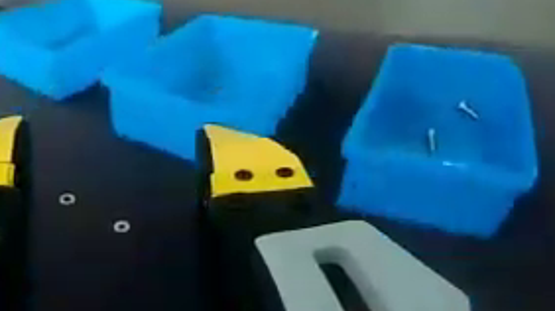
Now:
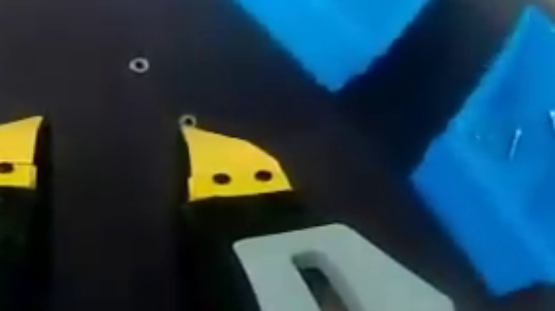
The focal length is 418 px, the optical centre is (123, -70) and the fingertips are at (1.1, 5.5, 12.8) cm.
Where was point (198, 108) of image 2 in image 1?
[127, 216]
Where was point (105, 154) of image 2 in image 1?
[59, 266]
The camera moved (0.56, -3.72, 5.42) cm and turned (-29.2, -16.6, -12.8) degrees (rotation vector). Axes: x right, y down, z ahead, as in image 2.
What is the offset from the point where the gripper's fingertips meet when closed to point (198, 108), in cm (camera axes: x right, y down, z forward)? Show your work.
Same point in image 1: (127, 216)
Lens distortion: too large to triangulate
Depth by eye ≈ 19.5 cm
Right of the camera ≈ 3.8 cm
Down from the camera ≈ 9.0 cm
Offset = (right, down, depth) - fingertips = (3.8, 9.0, 19.5) - (1.1, 5.5, 12.8) = (2.7, 3.5, 6.7) cm
Between the fingers? no
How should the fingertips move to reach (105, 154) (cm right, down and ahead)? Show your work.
Same point in image 1: (59, 266)
Lens distortion: too large to triangulate
Depth by eye ≈ 17.3 cm
Right of the camera ≈ -0.8 cm
Down from the camera ≈ 10.3 cm
Offset = (right, down, depth) - fingertips = (-0.8, 10.3, 17.3) - (1.1, 5.5, 12.8) = (-1.9, 4.8, 4.5) cm
Between the fingers? no
